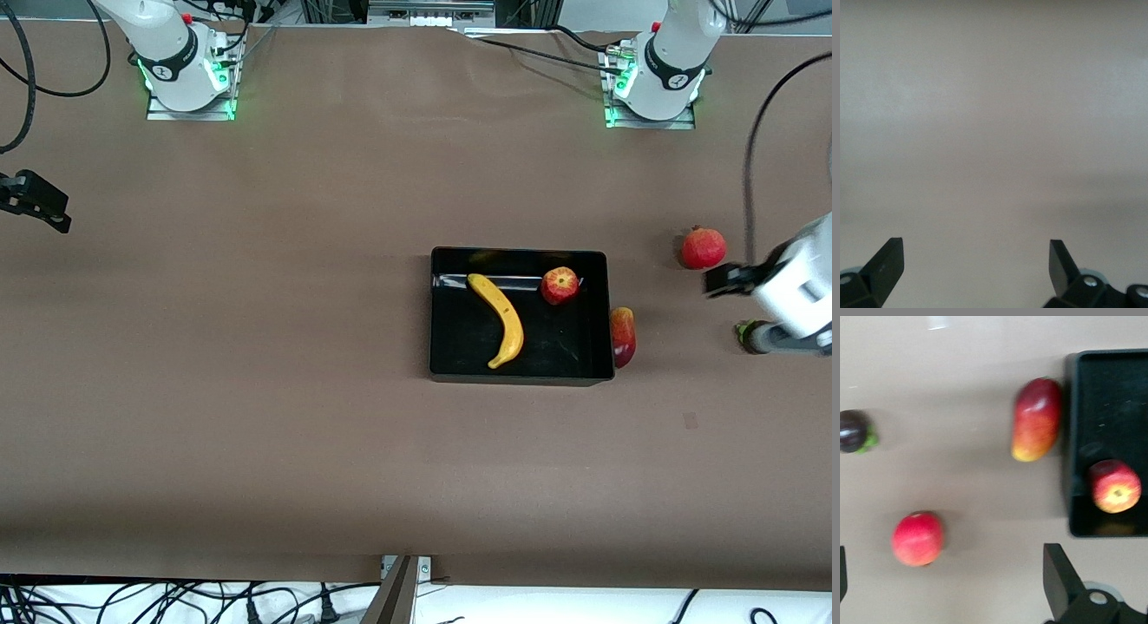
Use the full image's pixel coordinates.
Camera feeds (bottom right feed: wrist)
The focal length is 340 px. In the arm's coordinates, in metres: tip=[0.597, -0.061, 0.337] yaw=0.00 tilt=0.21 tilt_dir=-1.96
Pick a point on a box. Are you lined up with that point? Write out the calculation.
Box: at (1120, 399)
Going straight down, the gripper lands at: (978, 403)
Error right in the picture ≈ 0.204 m
Error up in the picture ≈ 0.003 m
Picture right, in the arm's axes = (cos(yaw), sin(yaw)) = (cos(0.00), sin(0.00)) = (1.000, 0.000)
Picture up, in the arm's axes = (-sin(yaw), cos(yaw)) = (0.000, 1.000)
Move = error right · picture right + error up · picture up = 0.204 · (1.000, 0.000) + 0.003 · (0.000, 1.000) = (0.204, 0.003) m
Goal = tip + move = (0.597, -0.061) + (0.204, 0.003) = (0.801, -0.058) m
Length of the move = √(0.204² + 0.003²) = 0.204 m
Lined up (within 0.02 m)? 0.204 ≥ 0.02, so no
